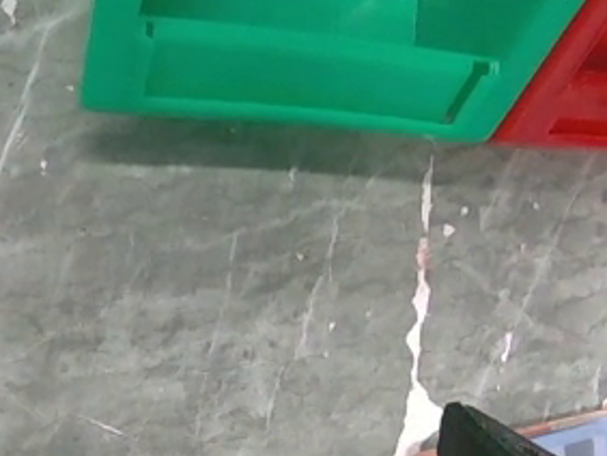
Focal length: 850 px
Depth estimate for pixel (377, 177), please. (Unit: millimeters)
Roughly 279 mm from the viewpoint.
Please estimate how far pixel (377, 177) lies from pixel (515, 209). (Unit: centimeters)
Estimated: 5 cm.
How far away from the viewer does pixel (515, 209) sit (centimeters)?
I'd estimate 30 cm.
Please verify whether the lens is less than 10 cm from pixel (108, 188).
No
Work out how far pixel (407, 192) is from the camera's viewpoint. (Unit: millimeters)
Roughly 283 mm.
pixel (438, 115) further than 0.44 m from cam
No
